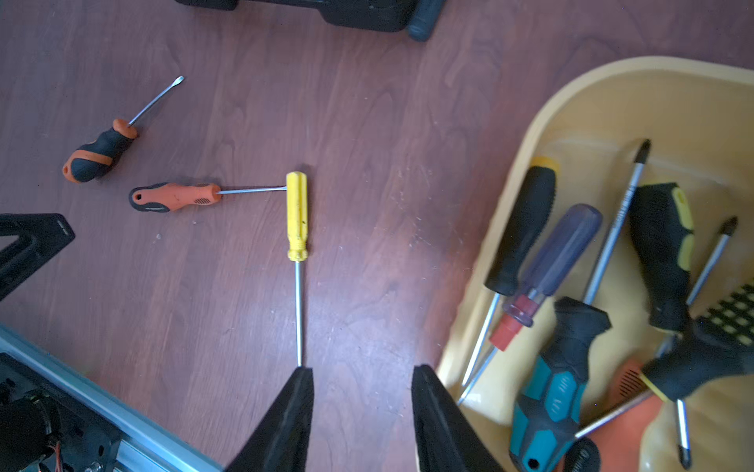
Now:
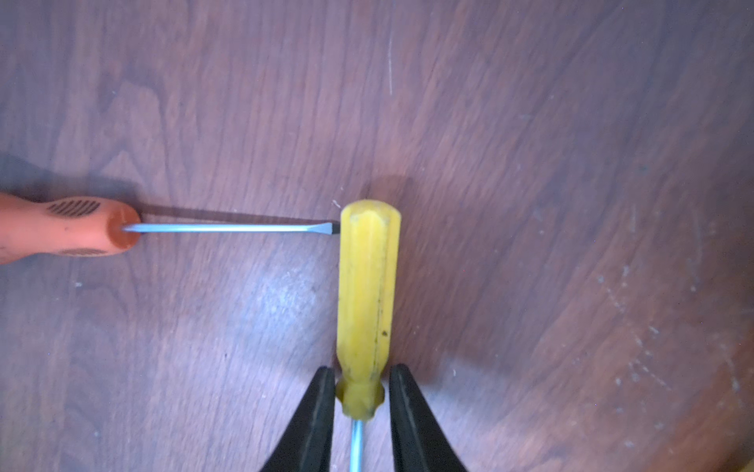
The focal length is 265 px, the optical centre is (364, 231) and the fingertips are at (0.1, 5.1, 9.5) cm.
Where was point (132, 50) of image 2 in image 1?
[225, 132]
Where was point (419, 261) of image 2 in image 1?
[323, 198]
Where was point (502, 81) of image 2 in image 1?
[344, 129]
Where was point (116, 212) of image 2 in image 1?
[214, 186]
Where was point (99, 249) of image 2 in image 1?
[208, 199]
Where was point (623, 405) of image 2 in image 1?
[416, 258]
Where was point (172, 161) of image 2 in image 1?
[234, 168]
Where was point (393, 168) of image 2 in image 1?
[310, 163]
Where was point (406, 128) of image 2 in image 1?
[314, 148]
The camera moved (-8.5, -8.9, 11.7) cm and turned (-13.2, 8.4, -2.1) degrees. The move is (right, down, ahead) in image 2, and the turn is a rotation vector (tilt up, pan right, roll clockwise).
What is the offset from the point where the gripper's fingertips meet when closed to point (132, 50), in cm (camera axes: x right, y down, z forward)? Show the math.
Match in image 1: (225, 132)
Lens distortion: small, but non-square pixels can throw off triangulation
Depth ≈ 8.3 cm
Right of the camera ≈ -7.3 cm
Down from the camera ≈ -5.3 cm
From the fingertips = (right, down, depth) - fingertips = (-7.3, -5.3, 8.3) - (0.1, 5.1, 9.5) = (-7.4, -10.4, -1.2) cm
Is that point where the fingertips would close? no
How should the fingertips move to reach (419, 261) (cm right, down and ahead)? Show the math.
Match in image 1: (323, 198)
Lens distortion: small
Without the rotation = (323, 198) rotated by (13.2, -8.4, 2.1) degrees = (281, 128)
Shift in x = 281 - 419 = -138 px
Pixels from centre = 281 - 364 = -83 px
Depth = (focal length · move right - pixels from centre · move ahead) / shift = (265 · (-8.5) - (-83) · 11.7) / (-138) = (-2252.5 - (-971.1)) / (-138) = -1281.4 / (-138) = 9.3 cm
Right of the camera = (x - centre x) · depth / focal length = (419 - 364) · 9.3 / 265 = 1.9 cm
Down from the camera = (y - centre y) · depth / focal length = (261 - 231) · 9.3 / 265 = 1.1 cm
From the fingertips = (right, down, depth) - fingertips = (1.9, 1.1, 9.3) - (0.1, 5.1, 9.5) = (1.8, -4.0, -0.2) cm
Is that point where the fingertips would close? no
